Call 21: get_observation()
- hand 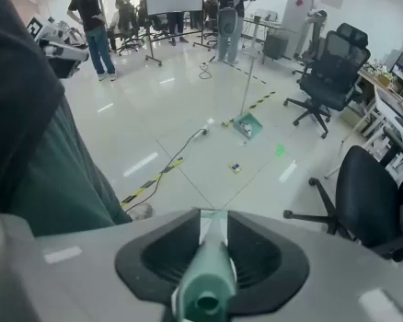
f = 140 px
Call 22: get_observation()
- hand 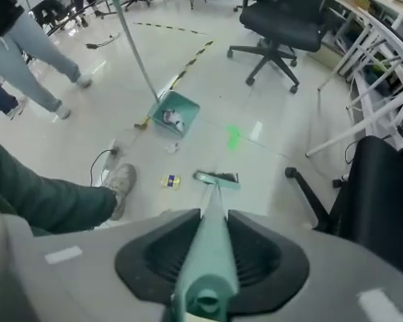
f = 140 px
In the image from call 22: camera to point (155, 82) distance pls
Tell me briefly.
Roughly 0.94 m from the viewpoint.
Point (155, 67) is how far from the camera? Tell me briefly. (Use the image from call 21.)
Its depth is about 2.04 m.
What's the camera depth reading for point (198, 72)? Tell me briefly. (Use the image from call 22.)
Point (198, 72) sits about 0.95 m away.
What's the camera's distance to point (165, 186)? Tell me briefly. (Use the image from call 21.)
I'd estimate 1.01 m.
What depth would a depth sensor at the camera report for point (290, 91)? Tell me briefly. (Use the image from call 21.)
I'd say 1.69 m.
